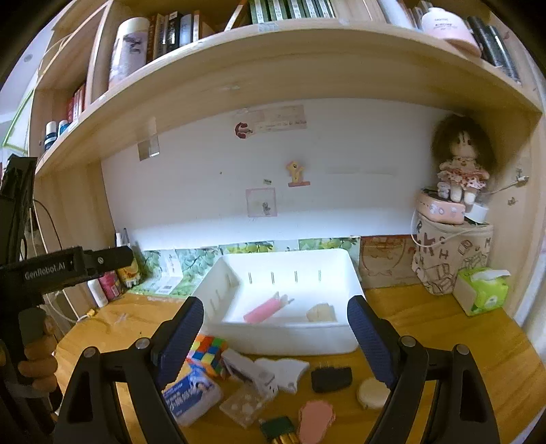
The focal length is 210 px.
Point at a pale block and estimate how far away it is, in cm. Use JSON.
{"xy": [320, 313], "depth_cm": 37.8}
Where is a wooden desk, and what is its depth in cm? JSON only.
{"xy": [427, 328], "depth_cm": 30.4}
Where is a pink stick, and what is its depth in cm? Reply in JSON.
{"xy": [263, 310], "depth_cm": 42.4}
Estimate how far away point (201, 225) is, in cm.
54.4
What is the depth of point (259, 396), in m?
0.25
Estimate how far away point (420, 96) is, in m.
0.29
